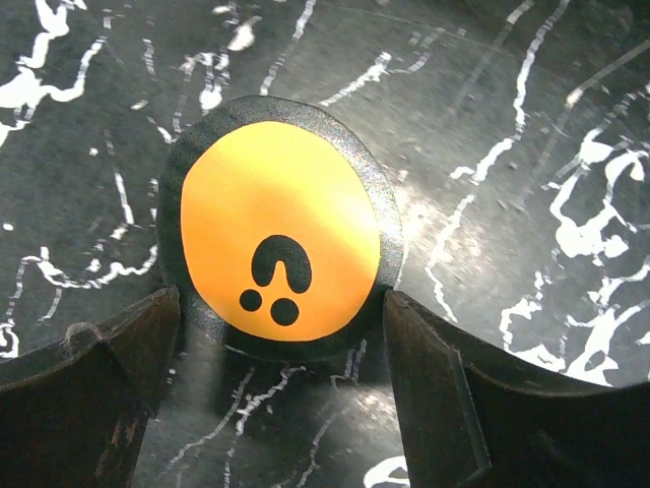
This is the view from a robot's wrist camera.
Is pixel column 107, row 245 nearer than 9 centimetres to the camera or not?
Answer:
Nope
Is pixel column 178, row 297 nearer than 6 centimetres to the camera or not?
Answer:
Nope
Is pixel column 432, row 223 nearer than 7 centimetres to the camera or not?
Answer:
Nope
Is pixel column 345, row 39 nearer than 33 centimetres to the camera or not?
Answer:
Yep
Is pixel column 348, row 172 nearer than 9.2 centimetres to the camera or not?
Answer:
Nope
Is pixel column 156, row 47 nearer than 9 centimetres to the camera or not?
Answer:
Nope
